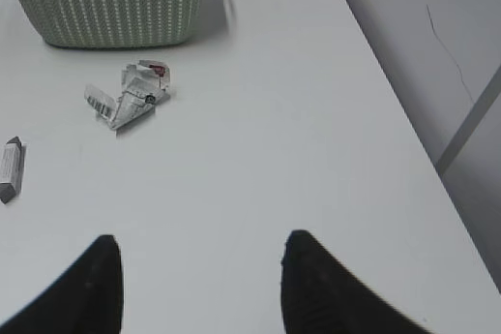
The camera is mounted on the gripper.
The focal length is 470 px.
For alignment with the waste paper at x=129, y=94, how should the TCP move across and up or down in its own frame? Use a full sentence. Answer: The sideways and vertical offset from the gripper's axis to the waste paper at x=129, y=94 is 2.6 inches to the left and 1.8 inches down.
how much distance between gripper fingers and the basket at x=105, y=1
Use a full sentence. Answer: From the fingertips, the distance to the basket at x=105, y=1 comes to 15.7 inches.
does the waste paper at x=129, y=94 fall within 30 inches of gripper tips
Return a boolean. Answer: true
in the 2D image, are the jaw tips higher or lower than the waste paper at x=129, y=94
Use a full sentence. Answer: The jaw tips are lower in the 2D image.
